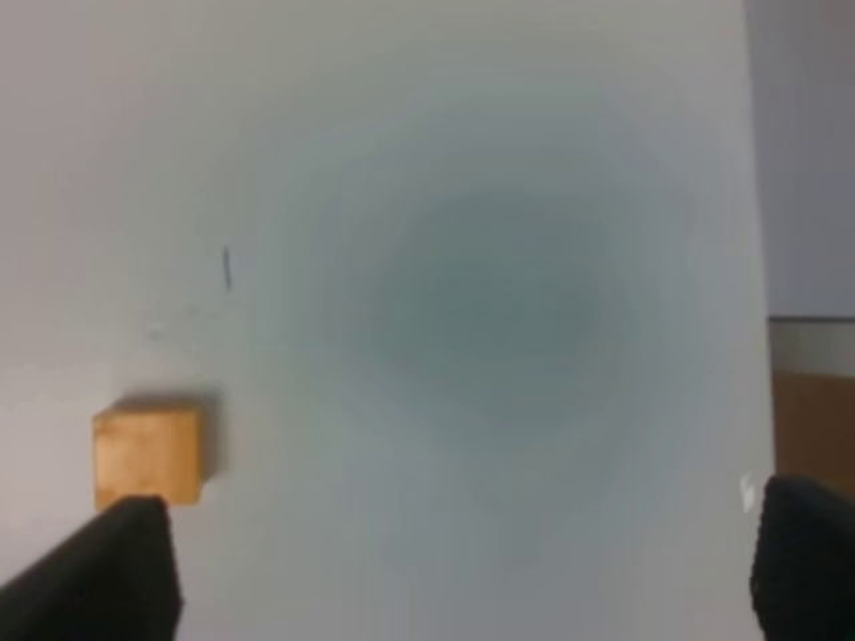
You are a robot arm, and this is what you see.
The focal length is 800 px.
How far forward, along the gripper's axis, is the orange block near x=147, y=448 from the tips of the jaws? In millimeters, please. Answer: 211 millimeters
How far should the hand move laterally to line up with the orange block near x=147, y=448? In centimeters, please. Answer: 12.6 centimeters left
